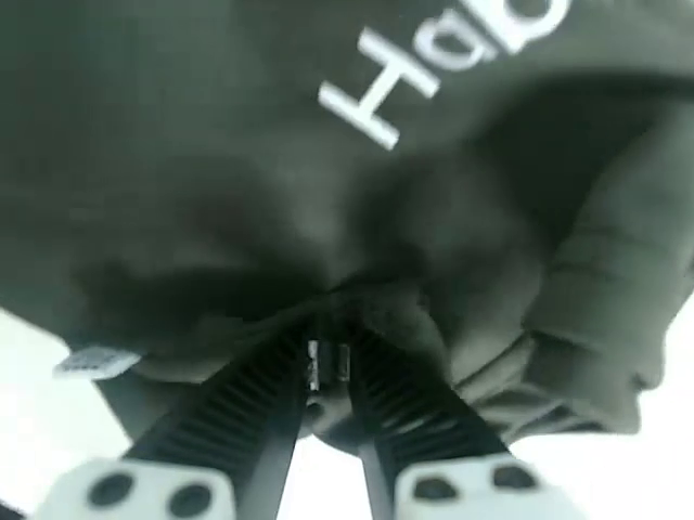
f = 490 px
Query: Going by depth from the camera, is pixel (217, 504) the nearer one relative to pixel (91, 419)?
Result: Yes.
